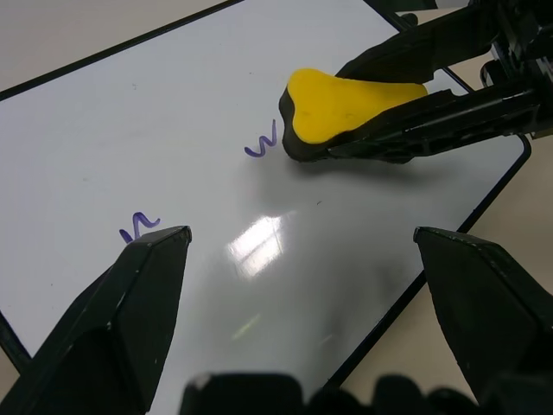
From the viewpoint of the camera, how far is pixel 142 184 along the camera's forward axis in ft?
0.532

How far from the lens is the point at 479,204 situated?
0.176 meters

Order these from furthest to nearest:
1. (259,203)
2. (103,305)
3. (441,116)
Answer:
(259,203), (441,116), (103,305)

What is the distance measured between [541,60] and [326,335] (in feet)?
0.440

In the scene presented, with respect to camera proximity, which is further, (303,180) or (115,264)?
(303,180)

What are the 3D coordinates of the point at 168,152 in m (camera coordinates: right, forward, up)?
(-0.054, 0.171, 0.029)

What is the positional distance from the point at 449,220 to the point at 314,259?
0.075m

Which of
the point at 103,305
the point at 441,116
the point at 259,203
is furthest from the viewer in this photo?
the point at 259,203

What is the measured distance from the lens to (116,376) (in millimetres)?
64

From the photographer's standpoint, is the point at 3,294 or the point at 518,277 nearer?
the point at 518,277

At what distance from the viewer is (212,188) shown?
0.166m

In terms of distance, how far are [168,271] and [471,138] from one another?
119 millimetres

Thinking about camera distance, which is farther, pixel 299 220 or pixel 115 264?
pixel 299 220

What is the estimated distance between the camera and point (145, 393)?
0.069m

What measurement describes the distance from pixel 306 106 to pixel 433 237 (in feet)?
0.249

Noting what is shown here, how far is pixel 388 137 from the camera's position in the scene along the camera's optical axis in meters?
0.132

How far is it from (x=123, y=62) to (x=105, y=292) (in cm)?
17.4

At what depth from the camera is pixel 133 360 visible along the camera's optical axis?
6.4 cm

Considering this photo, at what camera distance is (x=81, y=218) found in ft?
0.492

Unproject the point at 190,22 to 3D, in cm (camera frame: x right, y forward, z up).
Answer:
(-5.4, 21.4, 11.8)

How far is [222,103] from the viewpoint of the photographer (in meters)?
0.188

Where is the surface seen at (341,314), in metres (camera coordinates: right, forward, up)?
(0.029, 0.149, -0.046)

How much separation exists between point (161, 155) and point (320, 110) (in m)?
0.082
